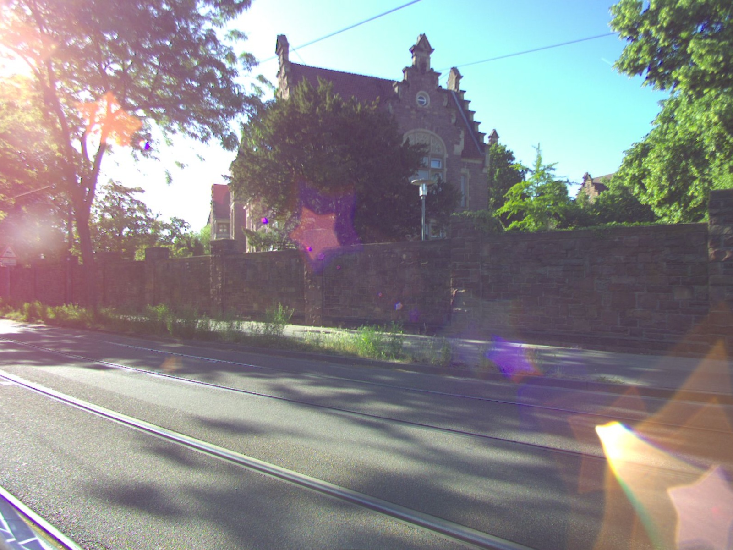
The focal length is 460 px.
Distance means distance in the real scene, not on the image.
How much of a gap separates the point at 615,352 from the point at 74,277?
83.4 ft

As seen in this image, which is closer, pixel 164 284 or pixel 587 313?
pixel 587 313

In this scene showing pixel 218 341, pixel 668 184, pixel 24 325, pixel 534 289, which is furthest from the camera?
pixel 24 325

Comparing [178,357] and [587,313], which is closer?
[587,313]

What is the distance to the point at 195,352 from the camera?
33.1ft

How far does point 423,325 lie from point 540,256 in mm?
3137

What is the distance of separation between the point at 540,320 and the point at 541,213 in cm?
3714

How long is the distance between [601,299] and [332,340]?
5.33 m

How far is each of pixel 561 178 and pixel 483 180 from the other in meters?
13.2

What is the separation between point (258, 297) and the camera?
14.9 meters

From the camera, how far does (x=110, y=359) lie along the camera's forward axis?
30.5ft

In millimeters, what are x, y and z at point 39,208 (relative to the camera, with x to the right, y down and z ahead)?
(-26076, -5171, 35626)

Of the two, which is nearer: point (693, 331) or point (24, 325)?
point (693, 331)

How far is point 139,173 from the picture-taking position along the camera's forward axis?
65.3ft

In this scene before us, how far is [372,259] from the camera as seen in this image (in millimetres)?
12170

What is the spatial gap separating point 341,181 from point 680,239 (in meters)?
12.0

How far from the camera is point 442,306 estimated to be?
10.9 meters

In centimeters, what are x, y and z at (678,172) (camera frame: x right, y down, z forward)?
(1013, -323, 1516)

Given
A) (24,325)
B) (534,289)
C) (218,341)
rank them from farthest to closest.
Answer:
(24,325) > (218,341) > (534,289)

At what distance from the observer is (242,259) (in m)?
15.5

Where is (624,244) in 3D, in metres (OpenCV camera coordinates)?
(4.80, -0.55, 8.67)

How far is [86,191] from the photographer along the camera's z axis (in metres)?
14.9

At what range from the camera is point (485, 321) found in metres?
10.3
